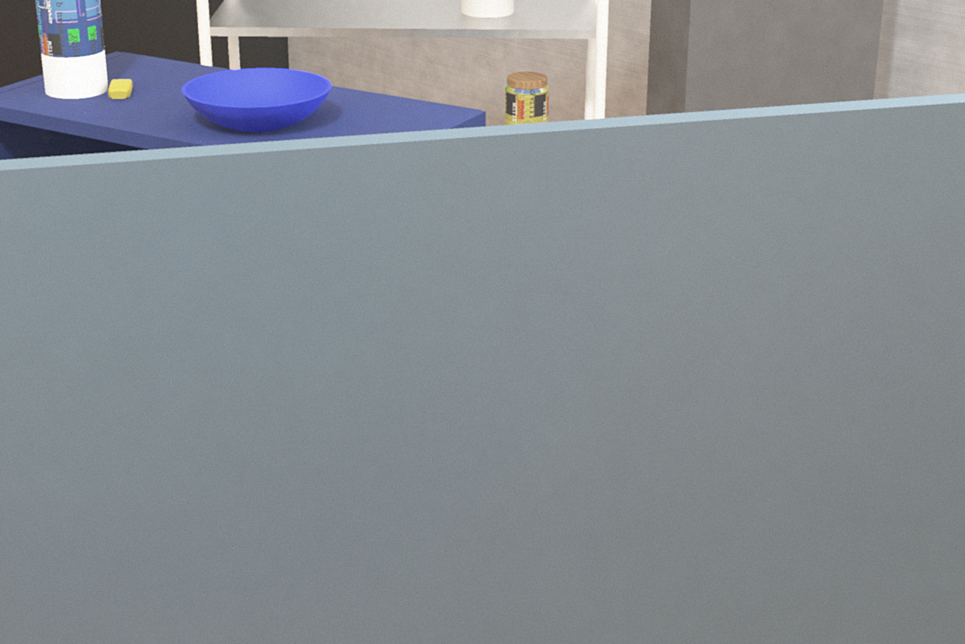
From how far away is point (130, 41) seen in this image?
5.035 meters

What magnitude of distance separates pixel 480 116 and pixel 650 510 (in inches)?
20.20

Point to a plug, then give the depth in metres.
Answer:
(120, 89), 1.540 metres

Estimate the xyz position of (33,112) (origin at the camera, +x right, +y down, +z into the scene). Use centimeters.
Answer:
(-42.1, -19.6, 150.0)

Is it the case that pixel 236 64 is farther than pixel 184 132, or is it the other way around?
pixel 236 64

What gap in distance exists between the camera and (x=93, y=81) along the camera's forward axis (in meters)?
1.549

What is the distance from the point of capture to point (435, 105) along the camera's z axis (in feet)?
5.020

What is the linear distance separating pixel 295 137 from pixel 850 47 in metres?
2.331

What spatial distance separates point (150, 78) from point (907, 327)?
33.20 inches

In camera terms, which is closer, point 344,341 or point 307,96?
point 344,341

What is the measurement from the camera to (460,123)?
1.473 metres

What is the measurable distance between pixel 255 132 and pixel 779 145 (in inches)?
22.52

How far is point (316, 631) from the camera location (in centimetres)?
109.5

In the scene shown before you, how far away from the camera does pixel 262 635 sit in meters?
1.085

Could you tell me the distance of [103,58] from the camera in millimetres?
1558

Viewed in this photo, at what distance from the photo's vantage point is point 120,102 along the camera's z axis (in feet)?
5.028

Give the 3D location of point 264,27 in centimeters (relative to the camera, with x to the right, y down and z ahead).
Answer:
(-35.1, -47.3, 256.9)

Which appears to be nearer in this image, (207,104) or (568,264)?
(568,264)
